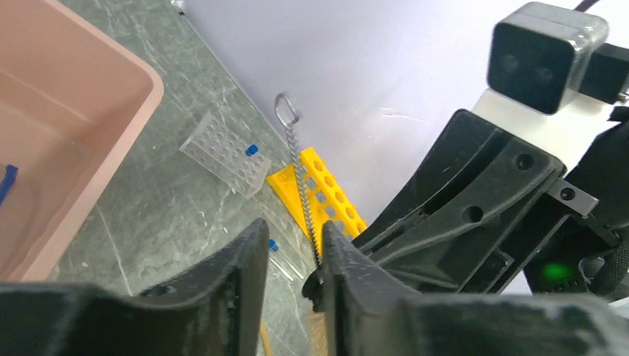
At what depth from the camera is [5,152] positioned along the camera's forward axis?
0.357 m

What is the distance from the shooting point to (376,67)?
0.657m

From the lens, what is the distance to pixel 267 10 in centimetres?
69.4

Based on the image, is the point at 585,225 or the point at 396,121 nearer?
the point at 585,225

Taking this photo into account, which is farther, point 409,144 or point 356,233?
point 409,144

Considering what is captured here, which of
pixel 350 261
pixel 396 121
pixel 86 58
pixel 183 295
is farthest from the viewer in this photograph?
pixel 396 121

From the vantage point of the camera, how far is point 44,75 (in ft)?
1.195

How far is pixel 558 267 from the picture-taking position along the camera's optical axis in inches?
10.02

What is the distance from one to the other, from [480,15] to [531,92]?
0.470 m

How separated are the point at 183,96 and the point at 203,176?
0.155 m

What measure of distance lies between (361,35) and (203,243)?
0.449 meters

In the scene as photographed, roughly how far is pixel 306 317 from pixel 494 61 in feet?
1.503

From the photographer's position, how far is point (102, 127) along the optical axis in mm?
399

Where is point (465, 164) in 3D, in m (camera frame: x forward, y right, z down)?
(0.174, 0.073, -0.006)

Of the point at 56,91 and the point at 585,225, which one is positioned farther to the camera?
the point at 56,91

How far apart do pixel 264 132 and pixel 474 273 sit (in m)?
0.577

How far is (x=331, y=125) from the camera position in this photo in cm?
73.8

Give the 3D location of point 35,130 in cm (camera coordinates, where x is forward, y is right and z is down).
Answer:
(38.8, -31.2, -5.3)

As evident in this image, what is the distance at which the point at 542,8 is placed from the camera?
170mm

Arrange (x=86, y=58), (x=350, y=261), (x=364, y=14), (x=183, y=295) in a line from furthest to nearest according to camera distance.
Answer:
(x=364, y=14) → (x=86, y=58) → (x=350, y=261) → (x=183, y=295)

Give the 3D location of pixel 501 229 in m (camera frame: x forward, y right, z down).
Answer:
(0.166, 0.087, 0.024)

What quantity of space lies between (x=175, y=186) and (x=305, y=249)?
0.803 feet

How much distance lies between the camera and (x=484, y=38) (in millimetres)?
574
